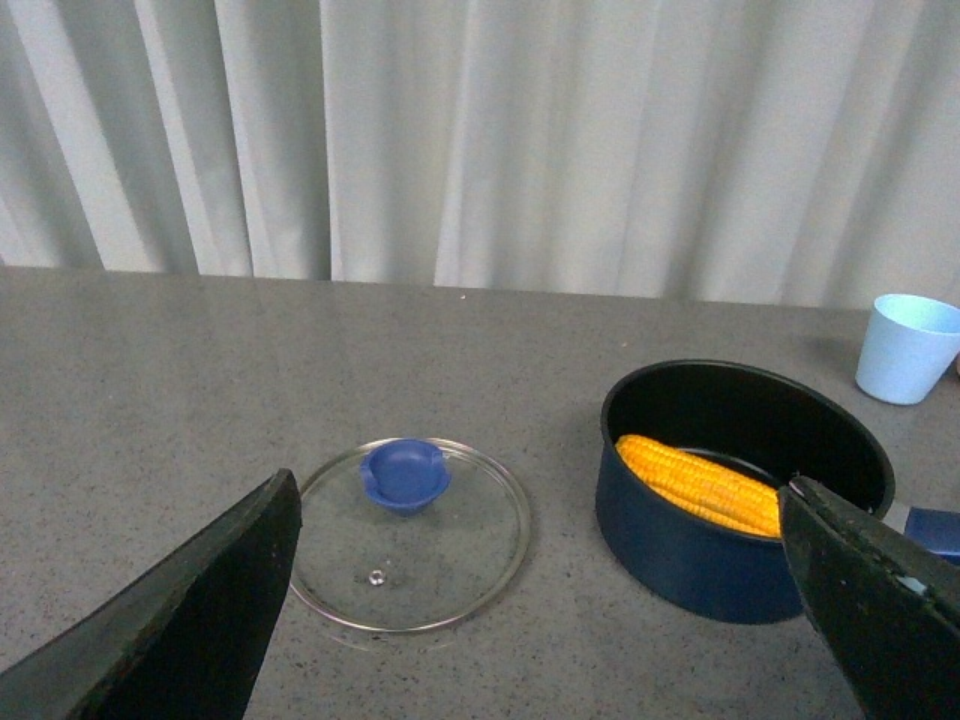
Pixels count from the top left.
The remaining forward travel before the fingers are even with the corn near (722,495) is 20.0 centimeters.
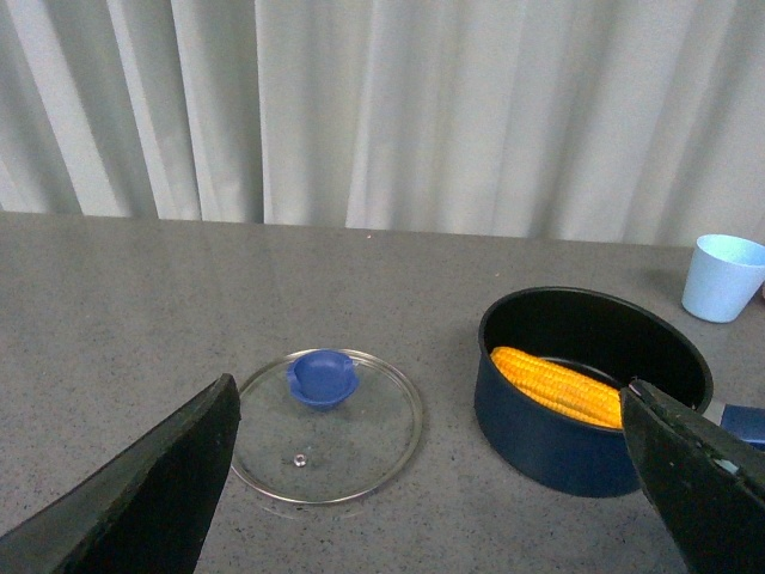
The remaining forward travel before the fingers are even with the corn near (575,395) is 20.1 centimeters.
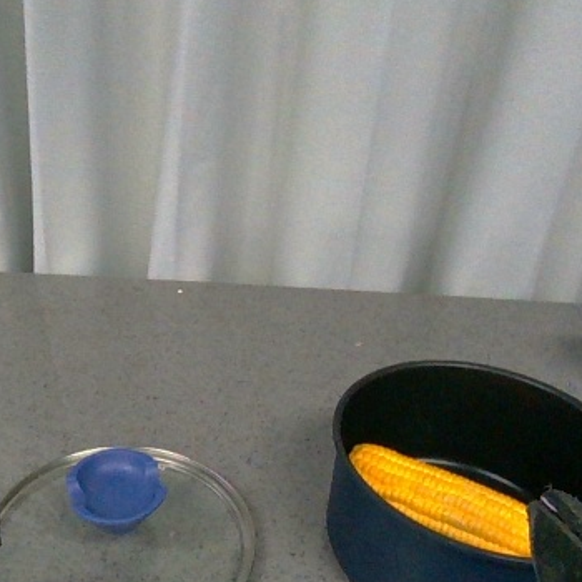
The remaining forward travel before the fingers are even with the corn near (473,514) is 19.8 centimeters.
